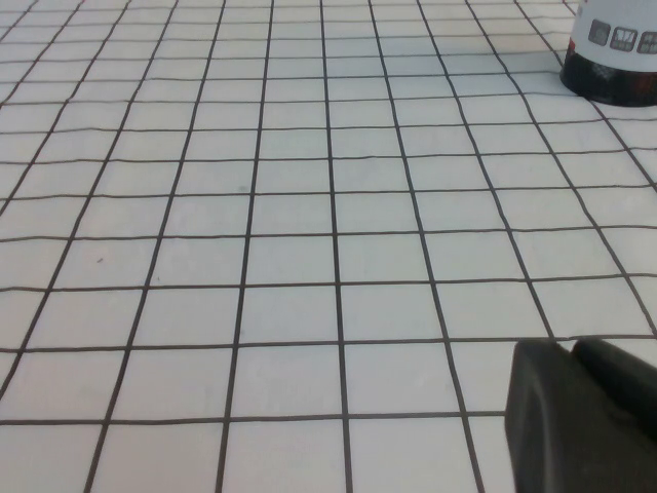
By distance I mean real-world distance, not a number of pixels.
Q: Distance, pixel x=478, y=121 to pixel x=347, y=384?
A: 24.9 cm.
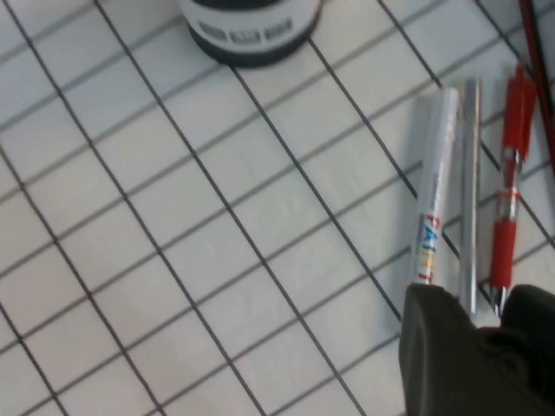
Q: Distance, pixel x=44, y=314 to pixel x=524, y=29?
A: 32.8 cm.
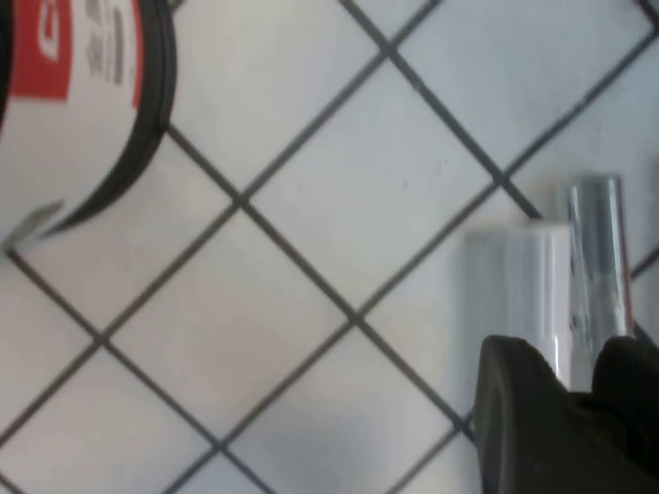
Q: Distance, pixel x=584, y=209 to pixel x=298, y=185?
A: 6.7 cm.
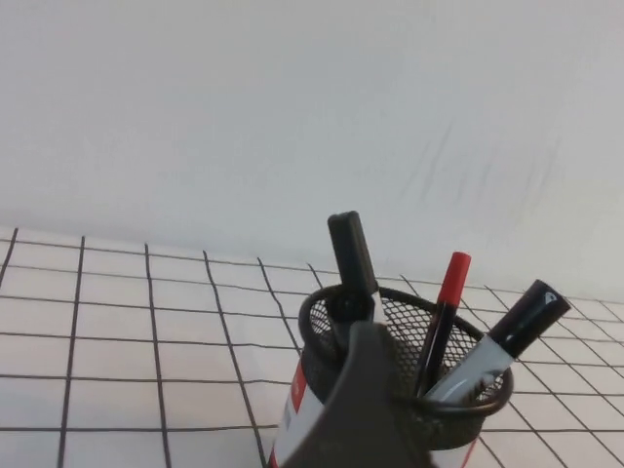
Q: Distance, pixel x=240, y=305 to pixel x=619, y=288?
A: 44.7 cm.
